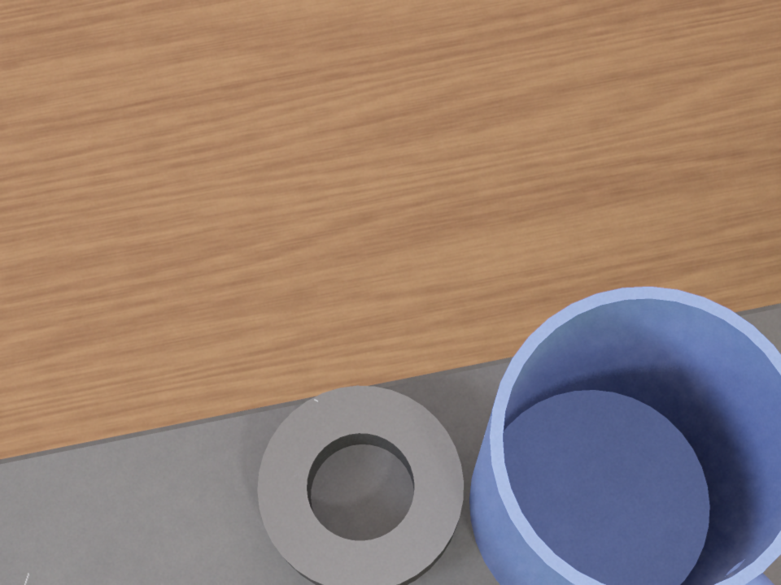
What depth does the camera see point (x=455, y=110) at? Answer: Approximately 130.8 cm
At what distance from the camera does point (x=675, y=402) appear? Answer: Approximately 40.8 cm
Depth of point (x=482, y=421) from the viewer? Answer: Approximately 43.2 cm
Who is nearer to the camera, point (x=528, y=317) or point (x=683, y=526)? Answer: Point (x=683, y=526)
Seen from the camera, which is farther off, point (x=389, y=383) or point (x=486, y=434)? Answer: Point (x=389, y=383)
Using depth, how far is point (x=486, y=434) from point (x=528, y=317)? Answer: Approximately 90.7 cm
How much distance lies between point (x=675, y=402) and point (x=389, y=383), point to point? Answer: Approximately 9.0 cm
